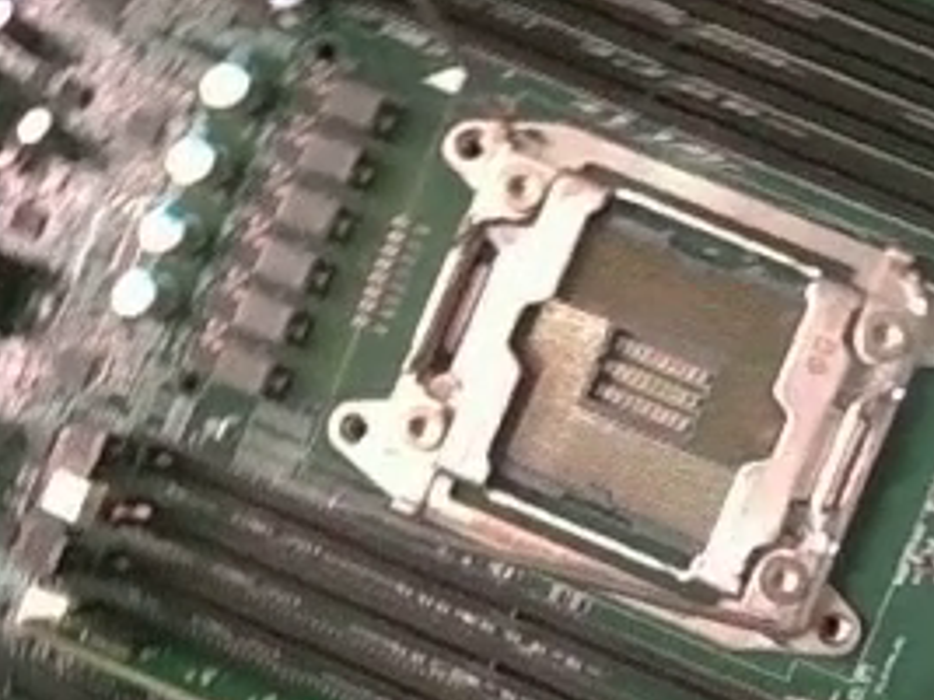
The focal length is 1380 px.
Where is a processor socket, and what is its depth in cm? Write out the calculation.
Pixel: (659, 365)
Edge pixels: (432, 297), (868, 469)
Size in pixels = sqrt((868 - 432)^2 + (469 - 297)^2) = 469 px
Real size: about 8.4 cm
Depth = focal length * real size / size in pixels = 1380 * 8.4 / 469 = 24.7 cm
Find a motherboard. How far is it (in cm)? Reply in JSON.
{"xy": [512, 400], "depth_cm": 25.0}
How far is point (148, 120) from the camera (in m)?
0.258
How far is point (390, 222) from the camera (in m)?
0.255
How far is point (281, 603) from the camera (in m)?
0.254
